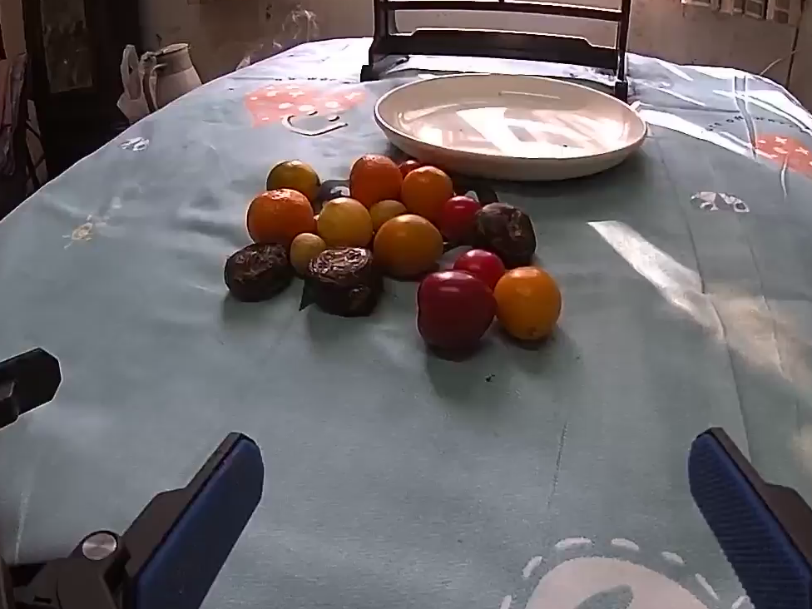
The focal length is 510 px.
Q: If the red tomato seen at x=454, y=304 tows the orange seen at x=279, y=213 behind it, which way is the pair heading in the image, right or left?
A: right
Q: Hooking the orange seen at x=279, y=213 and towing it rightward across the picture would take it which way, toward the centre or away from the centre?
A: toward the centre
